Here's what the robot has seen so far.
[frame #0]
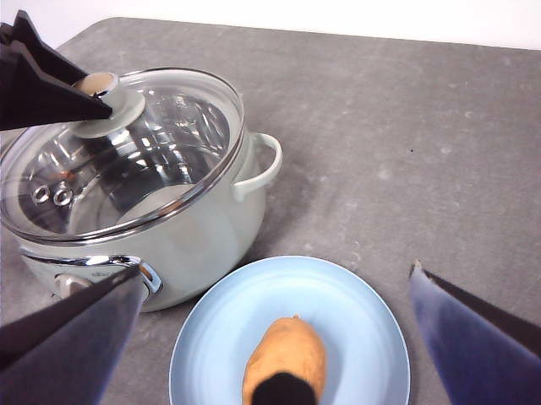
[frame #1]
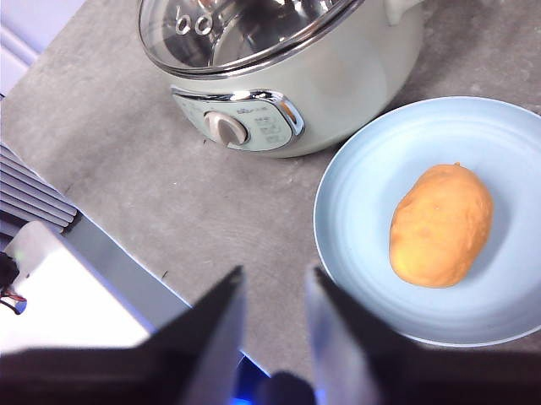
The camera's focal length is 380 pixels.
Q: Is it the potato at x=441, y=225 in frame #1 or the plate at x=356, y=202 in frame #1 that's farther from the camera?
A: the plate
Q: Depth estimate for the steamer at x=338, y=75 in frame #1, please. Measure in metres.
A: 0.288 metres
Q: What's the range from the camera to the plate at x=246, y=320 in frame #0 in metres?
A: 0.368 metres
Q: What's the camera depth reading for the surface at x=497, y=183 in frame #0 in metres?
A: 0.443 metres
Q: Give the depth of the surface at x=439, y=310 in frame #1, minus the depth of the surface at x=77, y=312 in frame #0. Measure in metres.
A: 0.184 metres
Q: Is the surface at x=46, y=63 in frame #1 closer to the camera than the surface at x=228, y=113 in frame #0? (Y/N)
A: N
